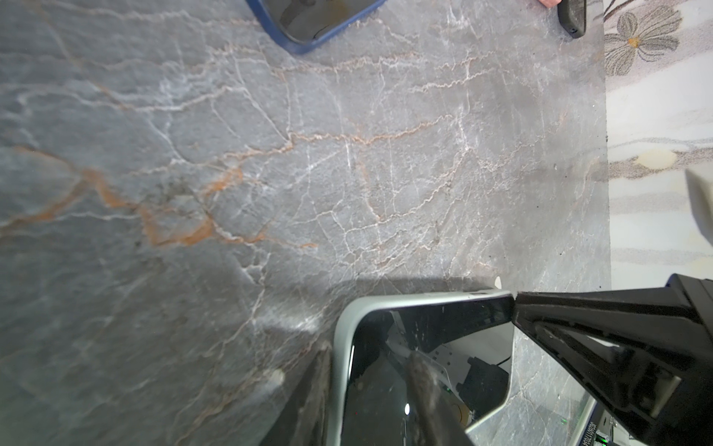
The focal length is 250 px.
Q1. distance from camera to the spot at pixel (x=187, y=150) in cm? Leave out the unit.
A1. 7.3

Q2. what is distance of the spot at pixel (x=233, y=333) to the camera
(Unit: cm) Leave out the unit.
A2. 8.0

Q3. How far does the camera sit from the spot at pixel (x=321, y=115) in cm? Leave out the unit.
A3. 9.9

